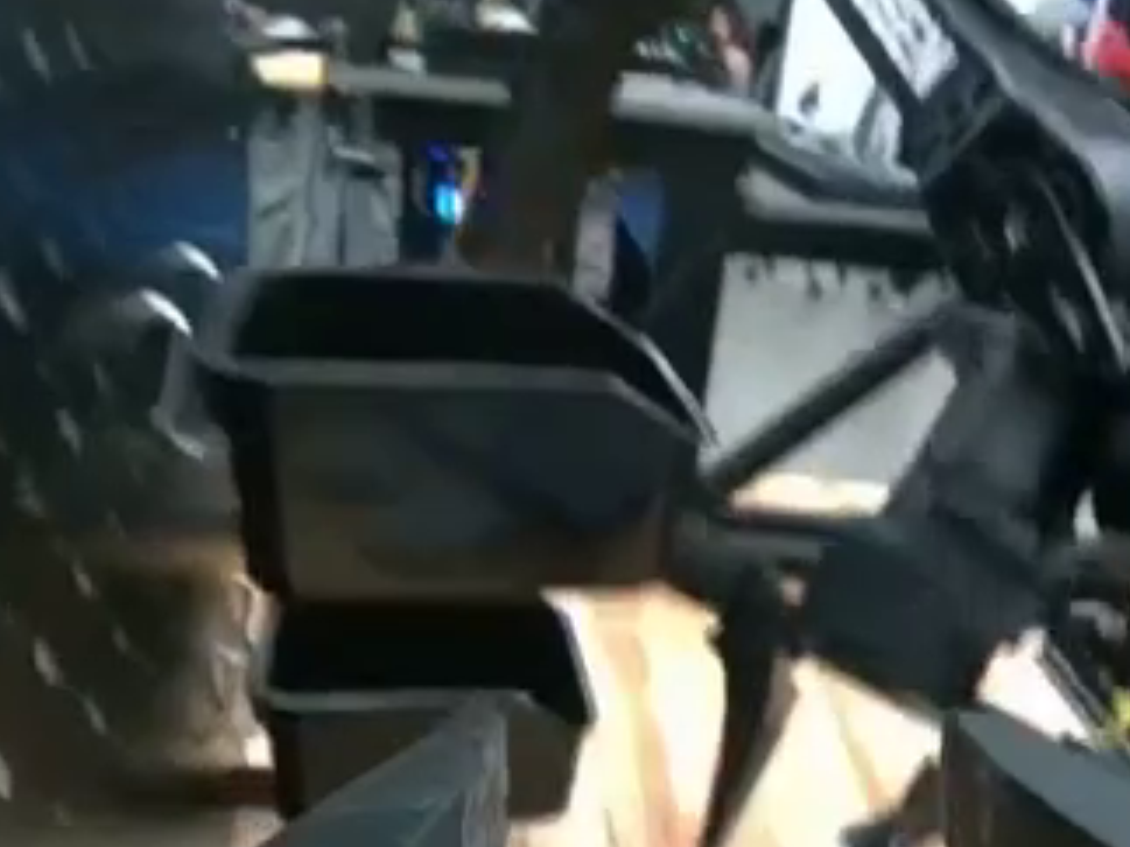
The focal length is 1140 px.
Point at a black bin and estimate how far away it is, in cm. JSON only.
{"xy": [369, 666], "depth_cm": 38.3}
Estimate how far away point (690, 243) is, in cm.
109.3
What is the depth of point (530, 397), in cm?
22.6
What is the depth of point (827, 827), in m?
0.471
